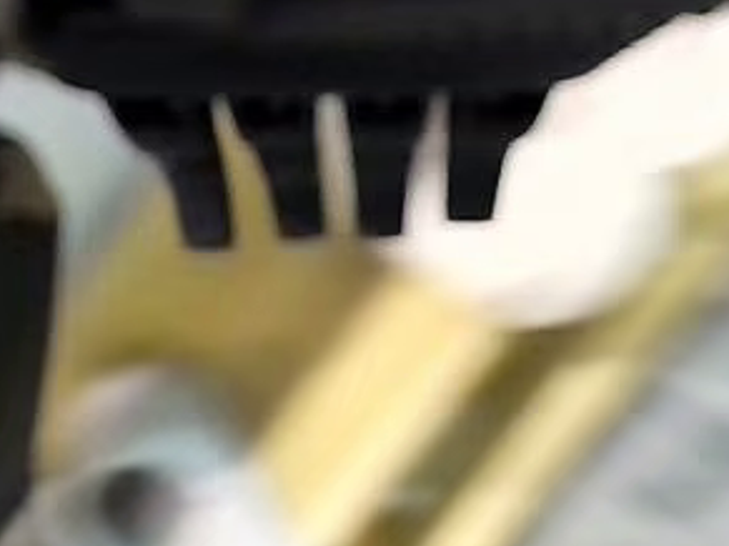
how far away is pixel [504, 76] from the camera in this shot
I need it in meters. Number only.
0.072

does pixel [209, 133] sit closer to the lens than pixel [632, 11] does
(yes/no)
No.

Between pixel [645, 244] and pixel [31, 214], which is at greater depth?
pixel [645, 244]

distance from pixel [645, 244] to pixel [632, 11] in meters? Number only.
0.298

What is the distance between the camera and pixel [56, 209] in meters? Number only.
0.092

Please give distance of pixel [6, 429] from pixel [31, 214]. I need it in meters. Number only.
0.033

